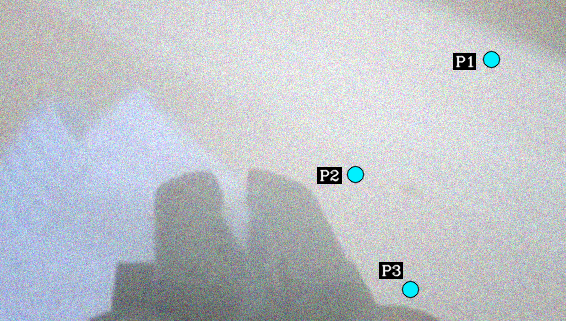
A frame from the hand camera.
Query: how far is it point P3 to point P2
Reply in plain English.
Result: ~2.6 cm
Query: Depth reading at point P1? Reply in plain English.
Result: Its depth is about 14.5 cm.
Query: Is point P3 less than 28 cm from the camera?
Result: yes
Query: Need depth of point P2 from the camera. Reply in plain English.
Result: Estimated at 14.4 cm.
